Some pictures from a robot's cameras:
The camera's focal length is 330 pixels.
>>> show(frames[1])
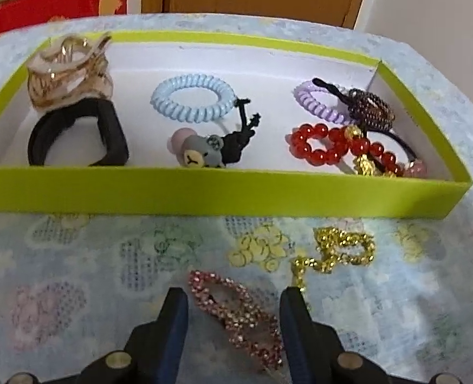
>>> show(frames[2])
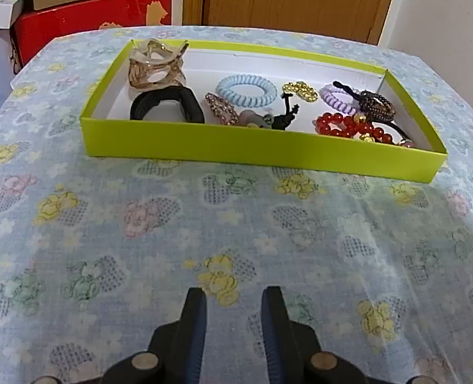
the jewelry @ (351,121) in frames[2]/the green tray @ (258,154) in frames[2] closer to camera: the green tray
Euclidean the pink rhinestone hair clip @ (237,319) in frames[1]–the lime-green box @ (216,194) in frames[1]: 54 millimeters
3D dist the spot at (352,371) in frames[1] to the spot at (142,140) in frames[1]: 161 millimeters
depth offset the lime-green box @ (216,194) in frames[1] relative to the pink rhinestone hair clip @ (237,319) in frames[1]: 22 millimeters
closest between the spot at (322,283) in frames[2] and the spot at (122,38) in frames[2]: the spot at (322,283) in frames[2]
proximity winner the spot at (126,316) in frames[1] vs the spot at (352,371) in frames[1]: the spot at (352,371) in frames[1]
